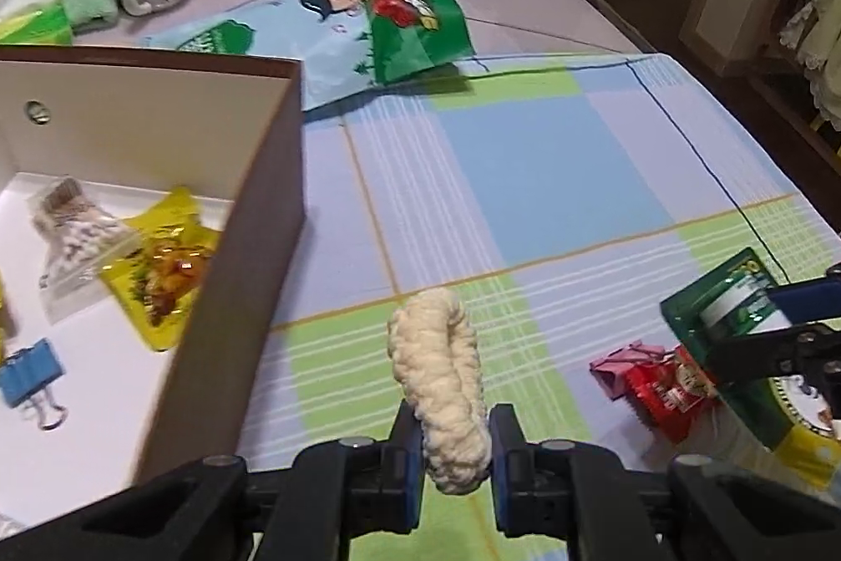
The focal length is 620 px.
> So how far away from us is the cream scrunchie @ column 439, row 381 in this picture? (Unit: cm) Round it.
14
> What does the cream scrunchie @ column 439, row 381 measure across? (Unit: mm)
19
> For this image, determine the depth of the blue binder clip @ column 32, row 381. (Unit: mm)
286
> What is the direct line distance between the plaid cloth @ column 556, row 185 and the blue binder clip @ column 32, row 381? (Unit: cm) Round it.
38
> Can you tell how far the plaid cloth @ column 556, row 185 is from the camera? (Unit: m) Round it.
0.47
